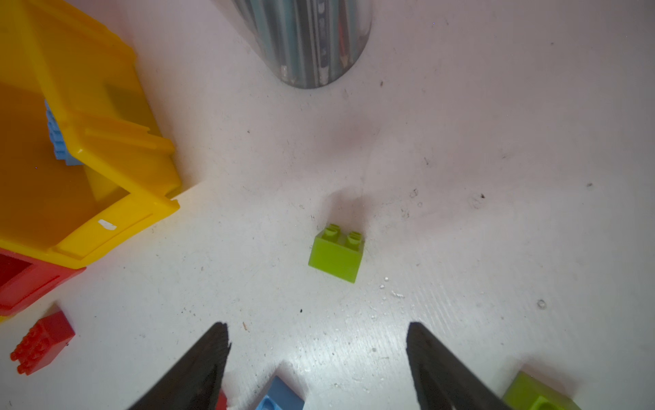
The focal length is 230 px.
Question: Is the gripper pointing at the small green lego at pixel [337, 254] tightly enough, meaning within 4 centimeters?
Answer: Yes

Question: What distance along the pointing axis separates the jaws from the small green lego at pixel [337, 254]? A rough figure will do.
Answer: 5 centimeters forward.

